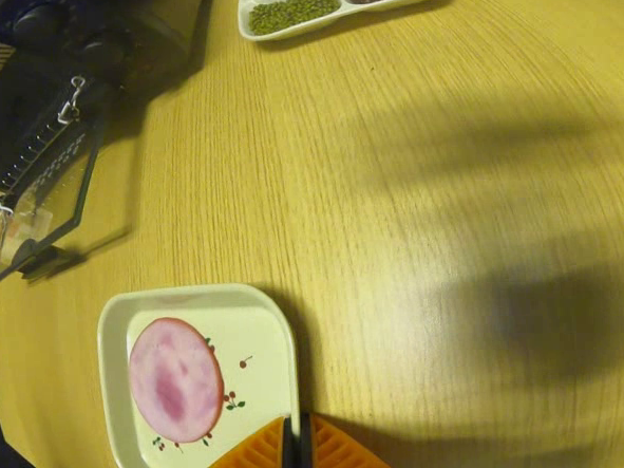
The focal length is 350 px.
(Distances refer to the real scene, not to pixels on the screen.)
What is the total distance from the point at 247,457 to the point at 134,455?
0.431ft

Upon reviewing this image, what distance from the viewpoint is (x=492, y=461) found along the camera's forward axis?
0.295ft

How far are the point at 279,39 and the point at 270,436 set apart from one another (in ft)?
0.825

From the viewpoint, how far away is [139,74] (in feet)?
0.711

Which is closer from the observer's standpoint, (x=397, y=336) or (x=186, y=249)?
(x=397, y=336)

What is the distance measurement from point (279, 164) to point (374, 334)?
0.346 ft

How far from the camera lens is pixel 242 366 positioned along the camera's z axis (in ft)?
0.473

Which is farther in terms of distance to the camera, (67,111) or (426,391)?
(67,111)

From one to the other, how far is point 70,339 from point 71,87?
0.829ft

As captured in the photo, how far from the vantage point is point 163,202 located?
0.207 m

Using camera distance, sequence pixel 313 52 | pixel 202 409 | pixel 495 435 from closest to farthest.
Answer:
pixel 495 435
pixel 202 409
pixel 313 52

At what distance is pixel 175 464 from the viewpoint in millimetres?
143

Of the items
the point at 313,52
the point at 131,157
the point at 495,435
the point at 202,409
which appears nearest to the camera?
the point at 495,435

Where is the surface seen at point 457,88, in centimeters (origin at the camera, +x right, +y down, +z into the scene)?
(7.1, -8.3, 14.1)

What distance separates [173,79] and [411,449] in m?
0.327

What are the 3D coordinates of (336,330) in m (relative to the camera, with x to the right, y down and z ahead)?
(0.010, 0.045, 0.134)

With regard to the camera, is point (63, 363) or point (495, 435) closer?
point (495, 435)

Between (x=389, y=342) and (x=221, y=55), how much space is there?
26.1 cm

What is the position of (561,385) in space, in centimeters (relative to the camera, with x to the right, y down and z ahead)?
(9.6, 5.9, 8.9)

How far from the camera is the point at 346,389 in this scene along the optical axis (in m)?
0.125

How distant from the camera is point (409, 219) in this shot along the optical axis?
135mm

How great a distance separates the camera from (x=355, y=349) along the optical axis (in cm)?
12.9

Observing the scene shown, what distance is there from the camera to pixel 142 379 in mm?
165
